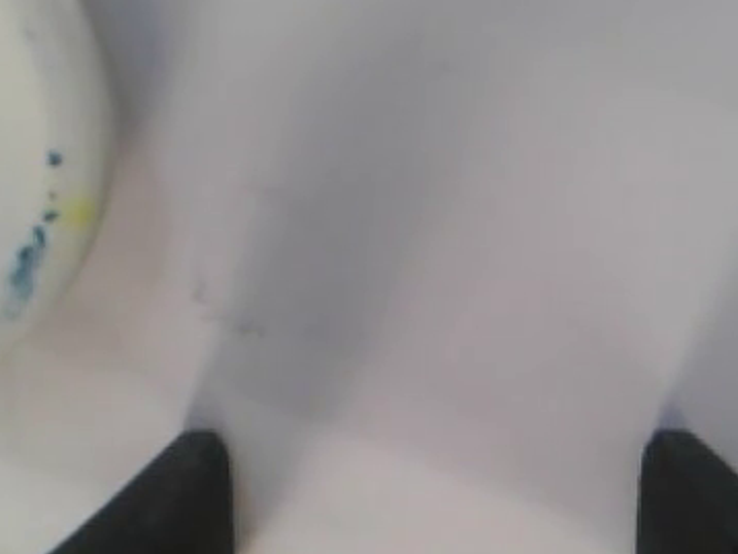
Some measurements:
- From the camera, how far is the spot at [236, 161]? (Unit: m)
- 0.113 m.
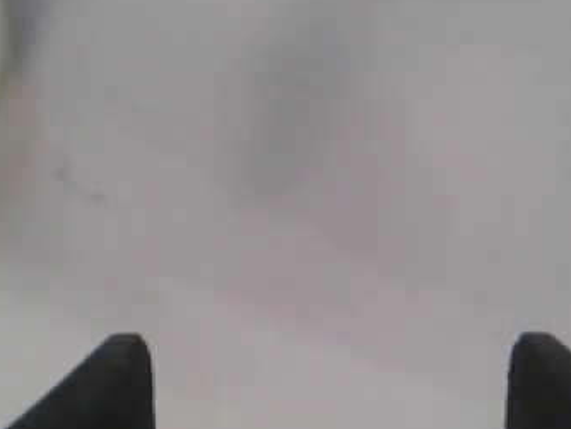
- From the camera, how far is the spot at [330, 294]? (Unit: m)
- 0.146 m.
